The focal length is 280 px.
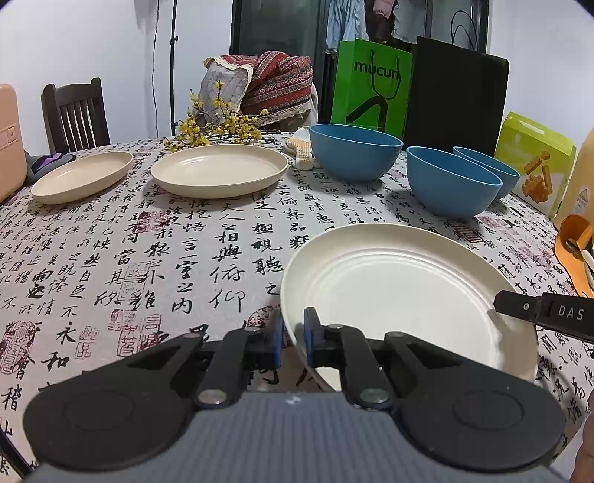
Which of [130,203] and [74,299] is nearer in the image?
[74,299]

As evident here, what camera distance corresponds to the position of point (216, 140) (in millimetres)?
585

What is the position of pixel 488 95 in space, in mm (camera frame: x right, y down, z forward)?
(482, -377, 487)

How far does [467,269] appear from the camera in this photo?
21.9 centimetres

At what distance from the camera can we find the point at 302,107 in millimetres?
1096

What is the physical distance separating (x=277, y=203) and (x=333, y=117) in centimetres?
46.5

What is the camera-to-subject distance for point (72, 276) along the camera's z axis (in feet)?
0.633

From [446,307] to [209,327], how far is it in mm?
179

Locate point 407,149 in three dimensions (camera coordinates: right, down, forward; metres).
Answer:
(0.156, -0.135, 0.347)

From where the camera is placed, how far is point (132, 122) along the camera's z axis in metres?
1.394

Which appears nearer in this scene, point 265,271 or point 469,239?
point 265,271

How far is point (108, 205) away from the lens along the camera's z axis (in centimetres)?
30.7

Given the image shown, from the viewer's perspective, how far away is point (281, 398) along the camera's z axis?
58mm

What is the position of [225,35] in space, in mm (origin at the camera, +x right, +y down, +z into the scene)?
(-471, -1446, 1450)

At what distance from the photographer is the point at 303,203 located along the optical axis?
13.31 inches

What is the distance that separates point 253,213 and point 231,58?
1090 mm

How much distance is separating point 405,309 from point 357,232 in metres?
0.080

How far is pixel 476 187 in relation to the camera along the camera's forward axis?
27.5 centimetres

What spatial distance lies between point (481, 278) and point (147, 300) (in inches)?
11.00

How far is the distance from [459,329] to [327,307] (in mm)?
105

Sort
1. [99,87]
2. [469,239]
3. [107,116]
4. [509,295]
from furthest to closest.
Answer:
[107,116] → [99,87] → [469,239] → [509,295]

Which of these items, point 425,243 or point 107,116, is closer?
point 425,243

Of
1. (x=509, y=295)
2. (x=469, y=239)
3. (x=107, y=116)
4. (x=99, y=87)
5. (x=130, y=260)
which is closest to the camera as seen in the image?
(x=509, y=295)
